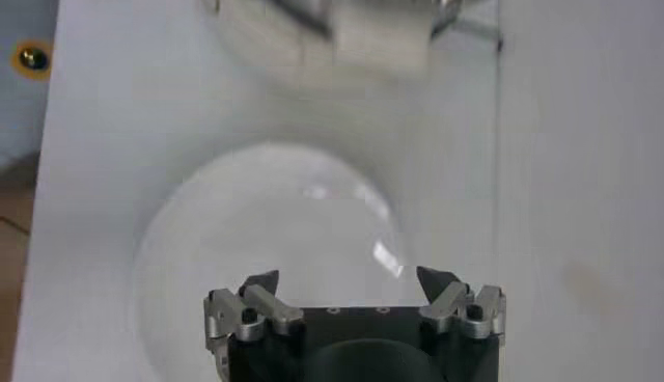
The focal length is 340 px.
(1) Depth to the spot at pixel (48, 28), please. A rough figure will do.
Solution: 0.76 m
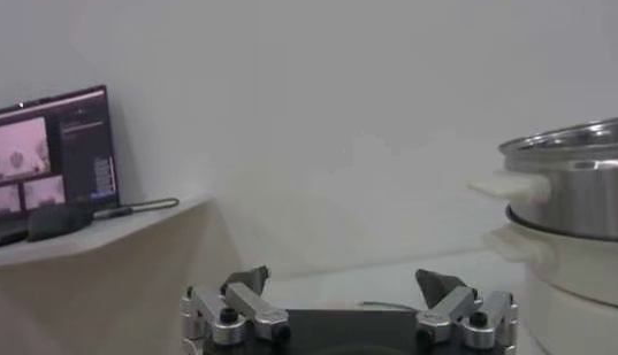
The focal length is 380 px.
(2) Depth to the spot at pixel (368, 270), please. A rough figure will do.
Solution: 0.73 m
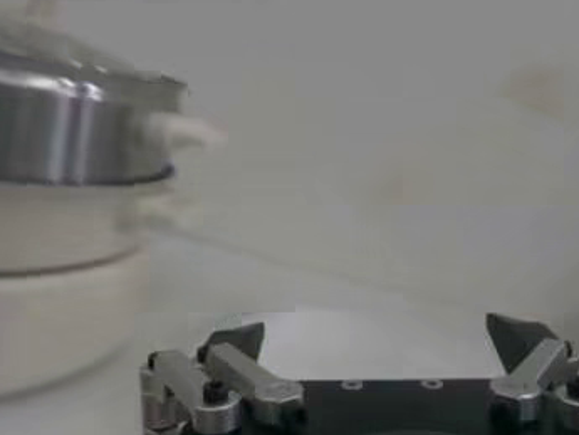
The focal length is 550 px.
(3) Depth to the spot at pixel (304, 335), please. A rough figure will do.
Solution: 0.53 m
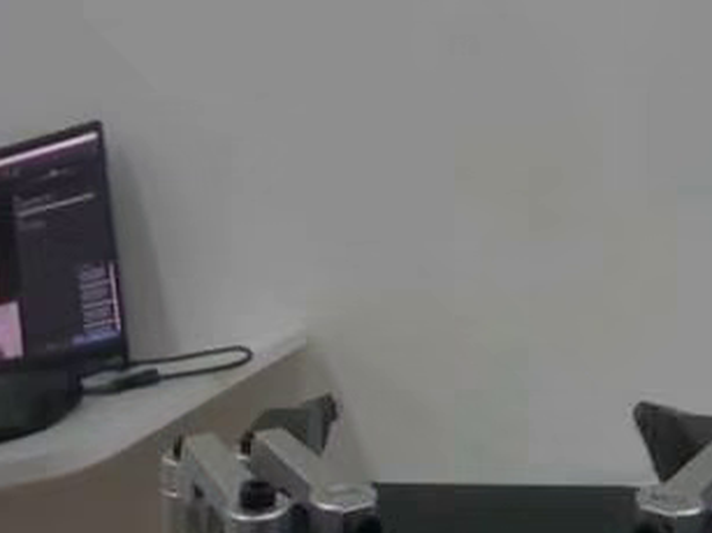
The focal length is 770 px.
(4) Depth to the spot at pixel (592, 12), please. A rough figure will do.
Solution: 0.68 m
